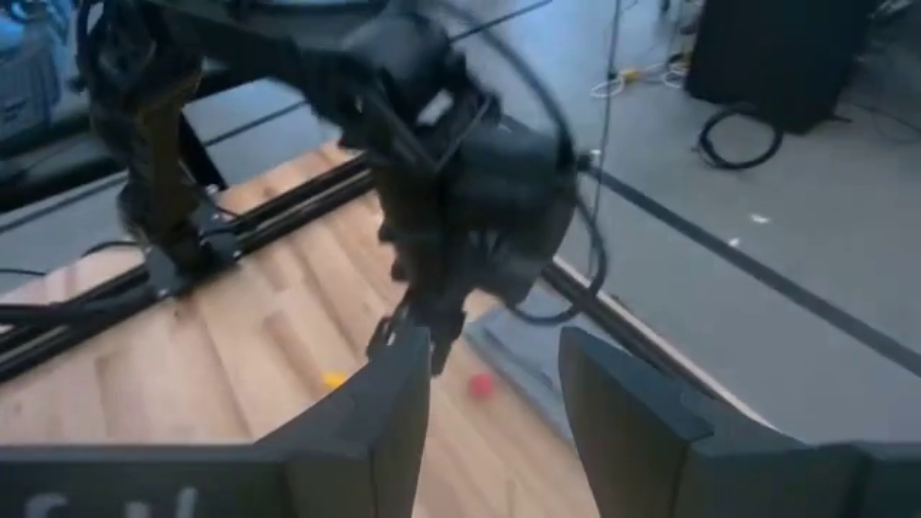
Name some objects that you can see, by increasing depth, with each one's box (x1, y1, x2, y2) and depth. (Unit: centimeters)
1. red ball: [468, 373, 495, 399]; 51.1 cm
2. black coiled cable: [697, 104, 784, 171]; 194.3 cm
3. white cable: [661, 62, 688, 89]; 244.3 cm
4. white cable: [590, 73, 626, 99]; 244.7 cm

